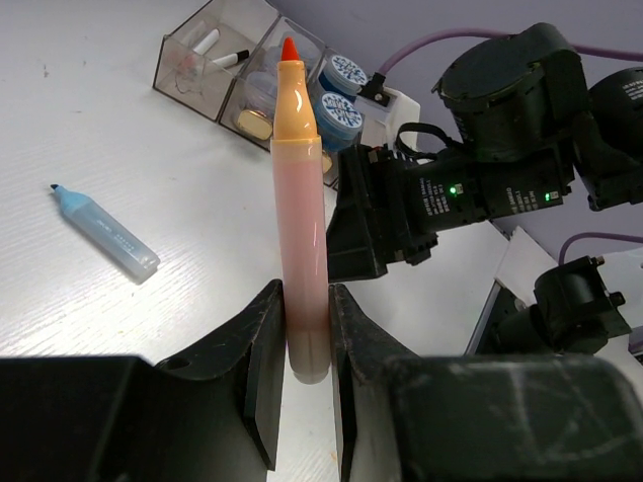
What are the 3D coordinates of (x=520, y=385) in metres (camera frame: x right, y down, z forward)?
(0.017, 0.012, 0.033)

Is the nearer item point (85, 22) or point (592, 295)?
point (592, 295)

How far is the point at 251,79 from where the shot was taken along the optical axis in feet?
1.48

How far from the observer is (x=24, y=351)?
0.25 m

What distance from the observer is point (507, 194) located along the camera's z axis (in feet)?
0.90

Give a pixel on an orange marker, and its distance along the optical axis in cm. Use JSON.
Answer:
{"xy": [302, 222], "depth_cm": 11.9}

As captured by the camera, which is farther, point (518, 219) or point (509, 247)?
point (518, 219)

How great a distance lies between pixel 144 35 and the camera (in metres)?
0.49

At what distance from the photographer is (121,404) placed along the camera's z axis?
0.106 feet

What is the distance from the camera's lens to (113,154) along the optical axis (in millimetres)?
367

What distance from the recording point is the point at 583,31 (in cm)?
55.8

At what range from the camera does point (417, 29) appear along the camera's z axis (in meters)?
0.67

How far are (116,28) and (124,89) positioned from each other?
0.11 metres

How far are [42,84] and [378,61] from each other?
541 millimetres

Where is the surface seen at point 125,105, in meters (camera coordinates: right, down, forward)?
(-0.202, -0.139, 0.408)

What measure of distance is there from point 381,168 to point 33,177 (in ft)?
0.91

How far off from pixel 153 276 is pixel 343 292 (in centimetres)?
24.1

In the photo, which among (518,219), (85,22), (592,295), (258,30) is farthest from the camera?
(518,219)
